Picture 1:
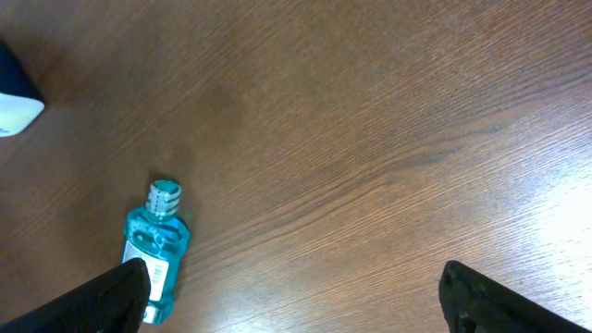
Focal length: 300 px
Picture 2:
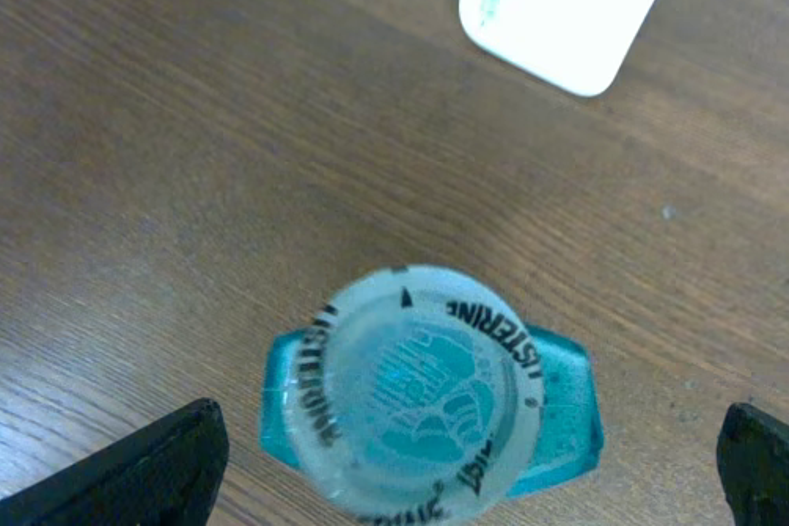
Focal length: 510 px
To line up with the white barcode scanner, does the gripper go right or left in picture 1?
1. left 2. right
1. left
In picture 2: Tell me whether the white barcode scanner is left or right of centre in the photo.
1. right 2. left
1. right
